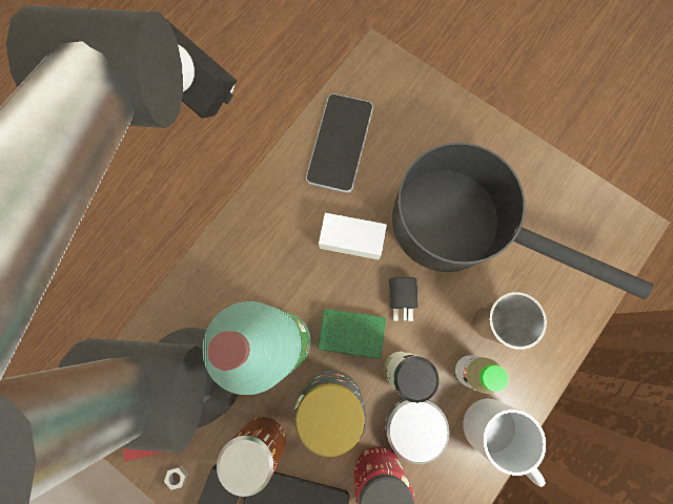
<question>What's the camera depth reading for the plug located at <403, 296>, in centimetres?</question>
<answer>Maybe 62.0 centimeters.</answer>
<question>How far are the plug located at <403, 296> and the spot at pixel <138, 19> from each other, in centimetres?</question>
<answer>My estimate is 44.8 centimeters.</answer>
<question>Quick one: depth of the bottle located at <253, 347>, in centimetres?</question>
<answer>Somewhere near 36.6 centimeters.</answer>
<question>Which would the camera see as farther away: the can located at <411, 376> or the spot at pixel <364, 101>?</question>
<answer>The more distant is the spot at pixel <364, 101>.</answer>
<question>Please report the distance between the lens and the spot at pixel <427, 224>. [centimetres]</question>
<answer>About 67.1 centimeters.</answer>
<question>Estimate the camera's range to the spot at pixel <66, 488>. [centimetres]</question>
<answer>Roughly 80.1 centimeters from the viewpoint.</answer>
